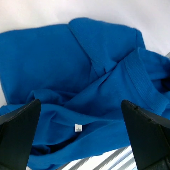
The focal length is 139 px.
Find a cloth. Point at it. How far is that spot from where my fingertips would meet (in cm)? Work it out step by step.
Where the fingertips would meet: pixel (82, 104), depth ≈ 14.9 cm
Cloth: pixel (87, 74), depth ≈ 23.3 cm
Forward = object depth − fingertip depth = 23.3 − 14.9 = 8.4 cm
Right of the fingertips ≈ 0.7 cm
Down from the fingertips ≈ -3.9 cm
Straight-line distance = √(forward² + right² + down²) = √(8.4² + 0.7² + (-3.9)²) = 9.3 cm
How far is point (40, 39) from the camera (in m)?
0.229
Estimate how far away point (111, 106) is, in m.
0.211
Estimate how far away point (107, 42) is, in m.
0.201
